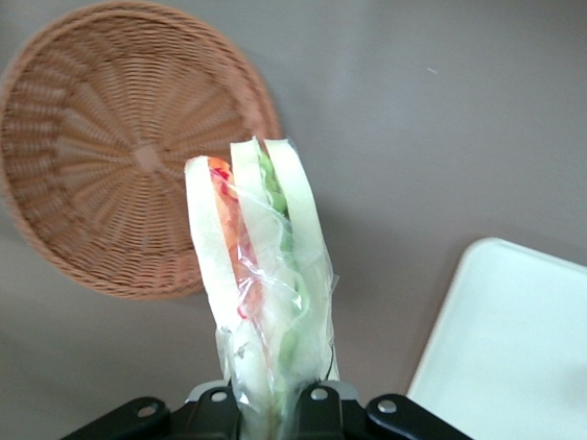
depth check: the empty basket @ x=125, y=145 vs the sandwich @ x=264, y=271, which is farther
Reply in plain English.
I think the empty basket.

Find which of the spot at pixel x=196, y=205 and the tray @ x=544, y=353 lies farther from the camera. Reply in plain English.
That's the tray @ x=544, y=353.

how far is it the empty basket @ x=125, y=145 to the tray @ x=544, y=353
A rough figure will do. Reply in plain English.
roughly 53 cm

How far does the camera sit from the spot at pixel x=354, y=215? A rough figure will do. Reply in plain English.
About 45 cm.

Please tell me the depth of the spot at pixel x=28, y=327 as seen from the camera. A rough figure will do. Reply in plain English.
Somewhere near 50 cm.

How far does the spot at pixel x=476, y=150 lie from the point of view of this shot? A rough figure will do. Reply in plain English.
I'd say 43 cm.

